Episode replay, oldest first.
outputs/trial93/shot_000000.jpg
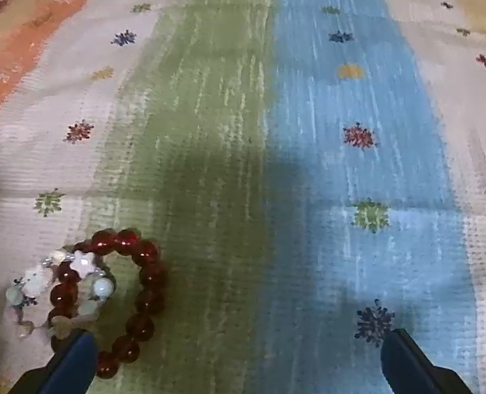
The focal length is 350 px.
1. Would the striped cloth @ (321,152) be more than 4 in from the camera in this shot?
yep
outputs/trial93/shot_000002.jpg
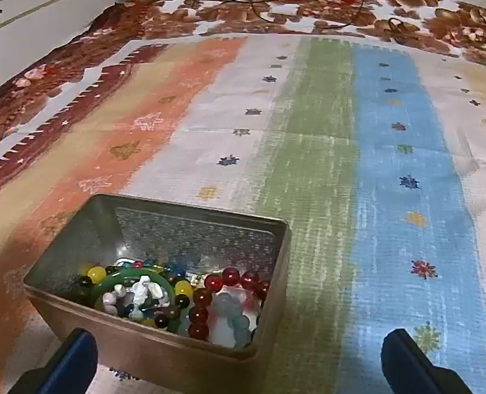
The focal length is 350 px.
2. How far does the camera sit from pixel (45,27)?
34.6 in
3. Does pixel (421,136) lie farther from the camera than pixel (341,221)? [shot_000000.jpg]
yep
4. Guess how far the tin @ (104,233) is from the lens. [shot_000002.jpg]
9.7 in
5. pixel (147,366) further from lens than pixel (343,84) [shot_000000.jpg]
nope
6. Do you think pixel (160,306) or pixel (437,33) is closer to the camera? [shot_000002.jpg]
pixel (160,306)
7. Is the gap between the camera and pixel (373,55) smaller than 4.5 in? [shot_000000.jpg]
nope
